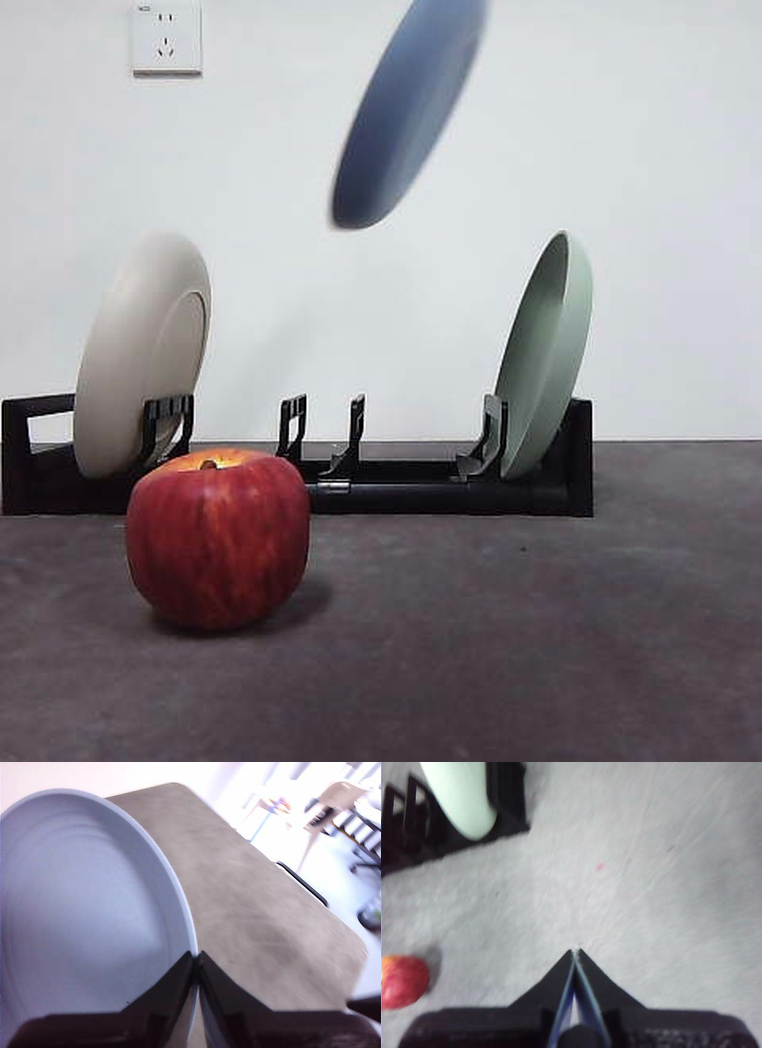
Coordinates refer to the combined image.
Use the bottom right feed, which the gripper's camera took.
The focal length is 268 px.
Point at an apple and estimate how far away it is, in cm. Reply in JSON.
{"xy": [402, 982], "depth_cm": 35.5}
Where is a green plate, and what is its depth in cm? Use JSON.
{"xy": [459, 795], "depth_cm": 28.5}
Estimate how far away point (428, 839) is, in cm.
43.1
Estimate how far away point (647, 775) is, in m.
0.356
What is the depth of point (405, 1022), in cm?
40.4
